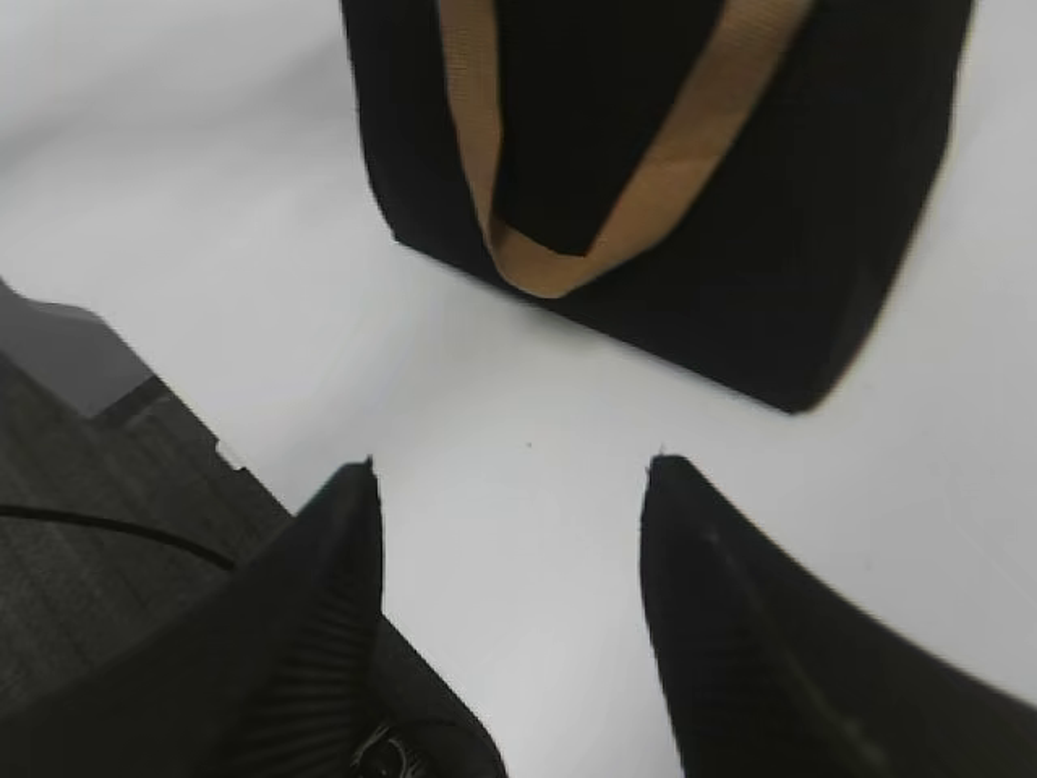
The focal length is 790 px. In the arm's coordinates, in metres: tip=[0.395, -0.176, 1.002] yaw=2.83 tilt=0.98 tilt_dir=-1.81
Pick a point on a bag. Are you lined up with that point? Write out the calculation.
Bag: pixel (697, 177)
Spot straight below the gripper: (568, 722)
Offset right in the picture ≈ 0.062 m
Offset up in the picture ≈ 0.176 m
Picture right, in the arm's axes = (cos(yaw), sin(yaw)) = (cos(2.83), sin(2.83)) = (-0.952, 0.307)
Picture up, in the arm's axes = (-sin(yaw), cos(yaw)) = (-0.307, -0.952)
Move = offset right × picture right + offset up × picture up = 0.062 × (-0.952, 0.307) + 0.176 × (-0.307, -0.952) = (-0.113, -0.149) m
Target = tip + move = (0.395, -0.176) + (-0.113, -0.149) = (0.282, -0.325) m
Distance to move = √((-0.113)² + (-0.149)²) = 0.187 m
Lined up (within 0.02 m)? 0.187 ≥ 0.02, so no
